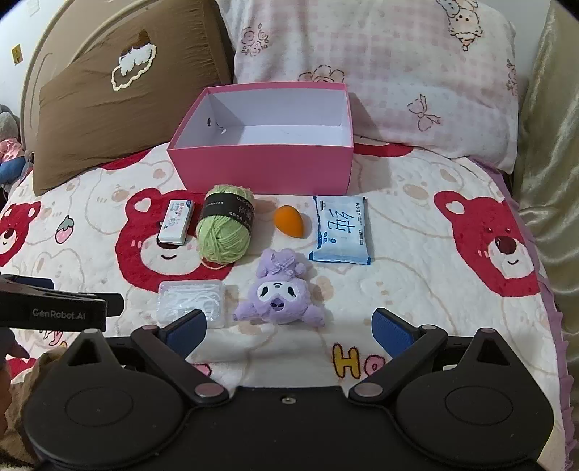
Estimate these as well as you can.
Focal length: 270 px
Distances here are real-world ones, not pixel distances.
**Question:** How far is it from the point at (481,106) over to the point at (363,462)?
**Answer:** 24.2 inches

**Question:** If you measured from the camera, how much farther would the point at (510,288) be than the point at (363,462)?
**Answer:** 11.1 inches

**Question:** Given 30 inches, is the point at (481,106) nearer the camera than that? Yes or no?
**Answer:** Yes

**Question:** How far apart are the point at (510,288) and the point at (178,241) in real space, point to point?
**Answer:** 21.0 inches

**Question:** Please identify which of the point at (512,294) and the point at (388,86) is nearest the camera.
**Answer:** The point at (512,294)

